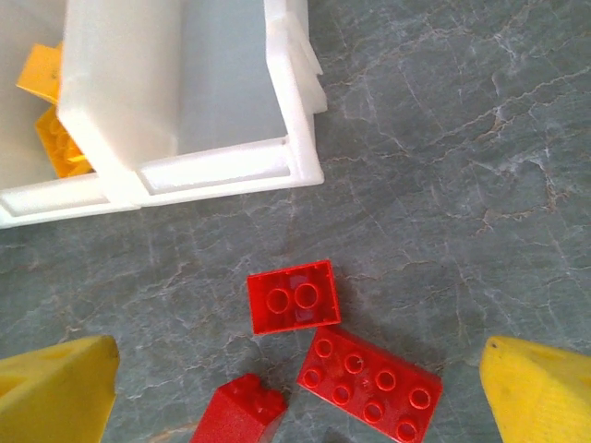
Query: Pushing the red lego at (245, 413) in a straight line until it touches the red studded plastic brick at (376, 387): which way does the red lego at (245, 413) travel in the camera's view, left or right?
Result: right
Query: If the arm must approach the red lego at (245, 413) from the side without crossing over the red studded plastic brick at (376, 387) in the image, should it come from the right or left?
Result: left
